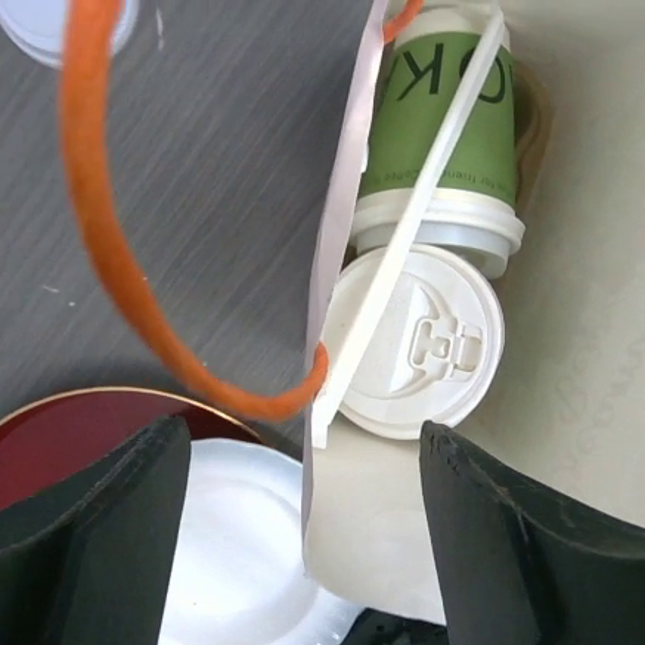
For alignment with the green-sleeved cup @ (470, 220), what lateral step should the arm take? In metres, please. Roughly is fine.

0.08 to the right

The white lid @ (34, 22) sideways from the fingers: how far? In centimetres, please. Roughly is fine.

17 to the left

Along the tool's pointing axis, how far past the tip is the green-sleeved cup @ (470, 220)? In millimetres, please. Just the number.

135

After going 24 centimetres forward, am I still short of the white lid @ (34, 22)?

yes

